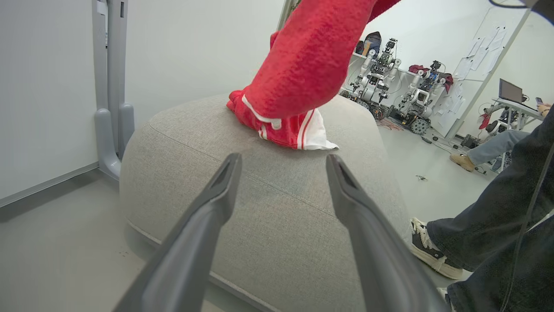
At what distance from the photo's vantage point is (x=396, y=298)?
1.97 inches

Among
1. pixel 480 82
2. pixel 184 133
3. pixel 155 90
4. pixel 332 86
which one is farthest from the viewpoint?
pixel 480 82

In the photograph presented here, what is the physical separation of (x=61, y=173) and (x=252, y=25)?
0.951 m

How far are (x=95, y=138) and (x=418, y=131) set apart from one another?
333.0 cm

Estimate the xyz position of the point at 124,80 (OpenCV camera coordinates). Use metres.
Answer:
(-0.411, -0.186, 0.566)

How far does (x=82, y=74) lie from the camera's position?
18.23 inches

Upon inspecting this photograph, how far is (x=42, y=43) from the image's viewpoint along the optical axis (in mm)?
375

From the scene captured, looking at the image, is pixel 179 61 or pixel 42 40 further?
pixel 179 61

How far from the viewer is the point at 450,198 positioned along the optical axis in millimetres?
1368

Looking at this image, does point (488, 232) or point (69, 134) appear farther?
point (488, 232)

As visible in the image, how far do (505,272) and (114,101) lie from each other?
1025 millimetres

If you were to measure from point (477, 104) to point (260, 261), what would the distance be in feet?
11.830

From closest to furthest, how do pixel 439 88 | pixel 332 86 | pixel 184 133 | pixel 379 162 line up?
pixel 332 86 → pixel 184 133 → pixel 379 162 → pixel 439 88

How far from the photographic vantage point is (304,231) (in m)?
0.305

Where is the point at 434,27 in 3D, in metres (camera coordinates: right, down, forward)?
(2.409, -1.841, 3.097)

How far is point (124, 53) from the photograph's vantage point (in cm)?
53.6

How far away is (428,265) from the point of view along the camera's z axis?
70.7 cm

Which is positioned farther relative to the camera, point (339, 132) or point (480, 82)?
point (480, 82)

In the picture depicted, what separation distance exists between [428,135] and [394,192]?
10.061 ft

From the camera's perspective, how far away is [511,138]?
164.5 cm

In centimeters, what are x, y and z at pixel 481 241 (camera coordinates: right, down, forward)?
(59.3, 26.7, 57.8)

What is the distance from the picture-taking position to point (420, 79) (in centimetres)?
310.6

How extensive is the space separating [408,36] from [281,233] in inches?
161.45
